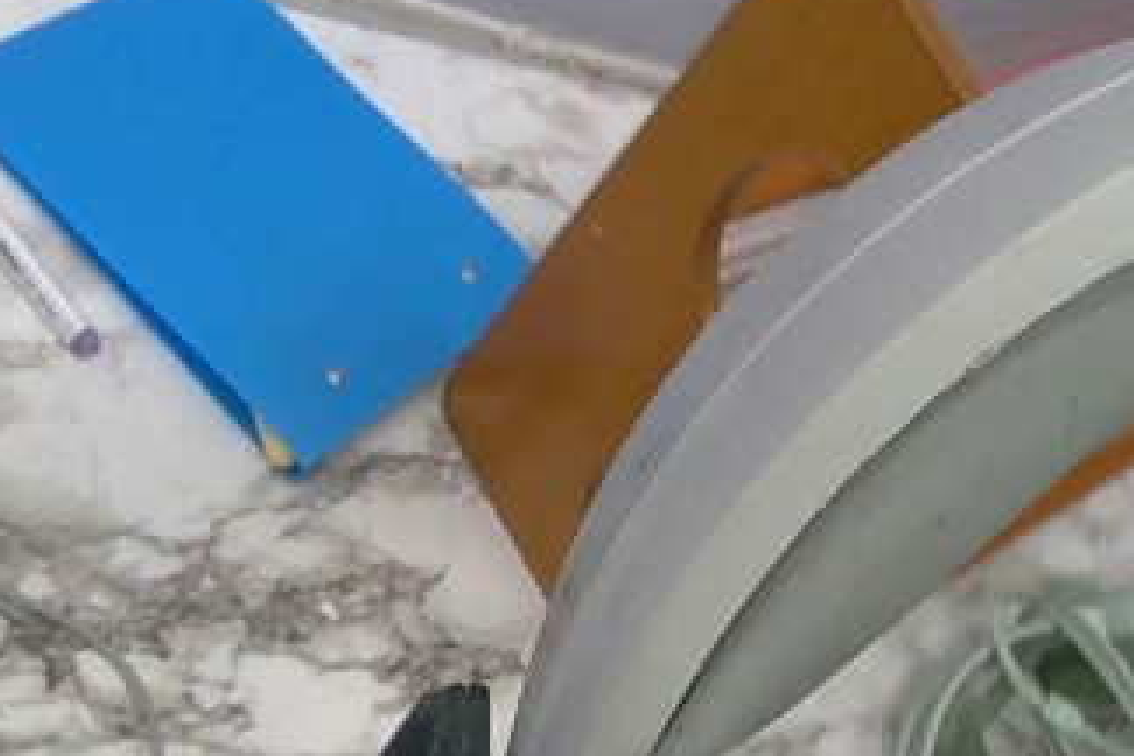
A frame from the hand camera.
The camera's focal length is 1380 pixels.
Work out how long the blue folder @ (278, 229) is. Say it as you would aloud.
twenty-three centimetres
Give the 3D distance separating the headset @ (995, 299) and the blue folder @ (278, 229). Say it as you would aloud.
fifty-four centimetres
